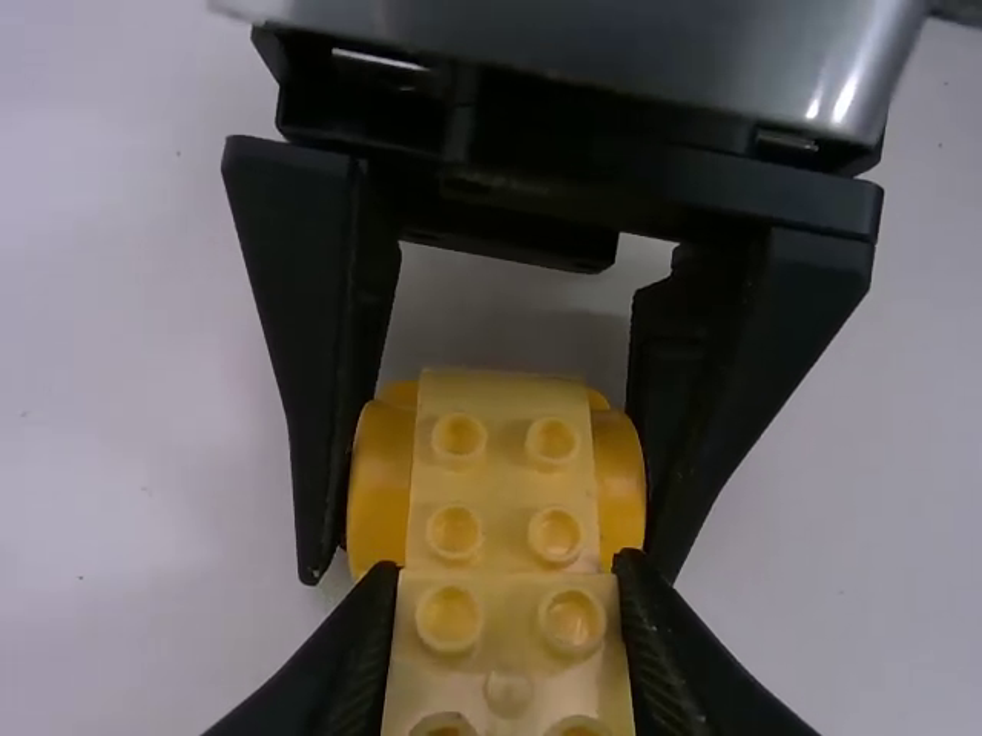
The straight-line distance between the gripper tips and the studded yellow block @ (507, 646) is 1.3 centimeters.
